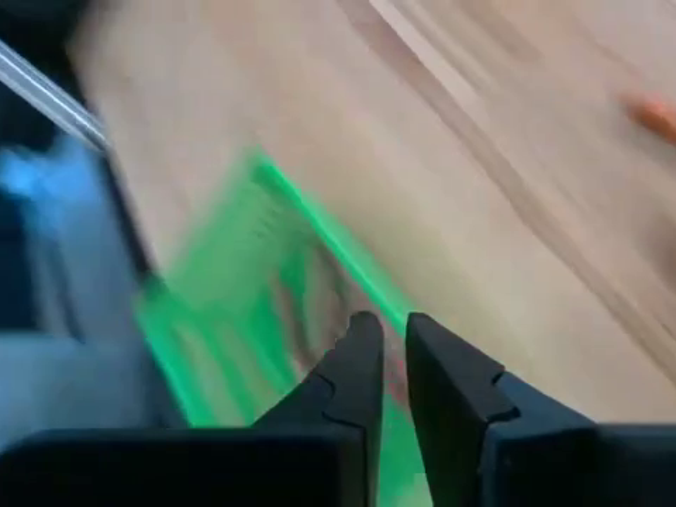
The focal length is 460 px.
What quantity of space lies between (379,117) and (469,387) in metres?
0.190

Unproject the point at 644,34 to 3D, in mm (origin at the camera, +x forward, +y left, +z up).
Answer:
(172, -119, 85)

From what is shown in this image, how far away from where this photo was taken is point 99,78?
0.396 m

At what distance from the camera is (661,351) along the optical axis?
15.9 cm

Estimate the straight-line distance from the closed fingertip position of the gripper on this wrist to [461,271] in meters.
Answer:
0.104

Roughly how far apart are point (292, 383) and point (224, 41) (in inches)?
8.96

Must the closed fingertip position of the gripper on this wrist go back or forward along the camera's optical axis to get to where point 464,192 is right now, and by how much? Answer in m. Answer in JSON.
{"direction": "forward", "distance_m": 0.097}

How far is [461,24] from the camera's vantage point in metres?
0.215

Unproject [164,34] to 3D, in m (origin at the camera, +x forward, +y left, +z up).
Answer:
(0.349, 0.132, 0.166)

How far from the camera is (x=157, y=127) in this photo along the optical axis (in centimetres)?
34.2

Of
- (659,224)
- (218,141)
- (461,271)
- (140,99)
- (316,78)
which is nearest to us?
(659,224)

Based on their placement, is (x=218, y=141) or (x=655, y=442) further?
(x=218, y=141)

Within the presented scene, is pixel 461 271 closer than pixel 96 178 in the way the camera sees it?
Yes

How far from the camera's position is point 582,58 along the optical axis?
183 millimetres

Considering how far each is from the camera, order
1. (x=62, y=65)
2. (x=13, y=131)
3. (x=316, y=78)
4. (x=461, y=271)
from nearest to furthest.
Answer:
(x=461, y=271) < (x=316, y=78) < (x=62, y=65) < (x=13, y=131)

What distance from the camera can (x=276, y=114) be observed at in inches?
10.85

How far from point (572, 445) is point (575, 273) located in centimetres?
15.7

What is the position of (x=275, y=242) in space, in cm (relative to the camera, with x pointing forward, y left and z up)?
(24.8, 3.3, 0.6)

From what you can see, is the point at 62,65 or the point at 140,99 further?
the point at 62,65

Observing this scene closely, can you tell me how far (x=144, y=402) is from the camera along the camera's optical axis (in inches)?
11.31

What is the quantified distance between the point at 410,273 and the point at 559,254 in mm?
66

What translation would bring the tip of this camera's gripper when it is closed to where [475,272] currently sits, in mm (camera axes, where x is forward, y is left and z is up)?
(91, -46, 10)

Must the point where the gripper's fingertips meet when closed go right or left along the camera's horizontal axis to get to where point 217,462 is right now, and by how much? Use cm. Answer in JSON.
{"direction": "left", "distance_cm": 2.4}

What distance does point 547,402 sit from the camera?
63mm

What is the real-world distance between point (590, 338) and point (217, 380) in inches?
6.68

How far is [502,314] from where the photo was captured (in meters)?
0.192

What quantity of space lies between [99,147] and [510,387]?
401 mm
